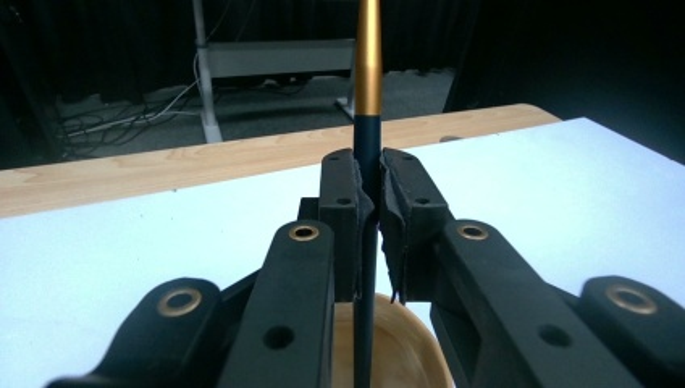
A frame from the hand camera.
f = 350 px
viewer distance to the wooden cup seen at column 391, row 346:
15 cm
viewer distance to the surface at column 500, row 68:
123 cm
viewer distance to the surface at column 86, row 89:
159 cm
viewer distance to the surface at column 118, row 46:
151 cm
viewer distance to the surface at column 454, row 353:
7 cm
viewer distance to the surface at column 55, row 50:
141 cm
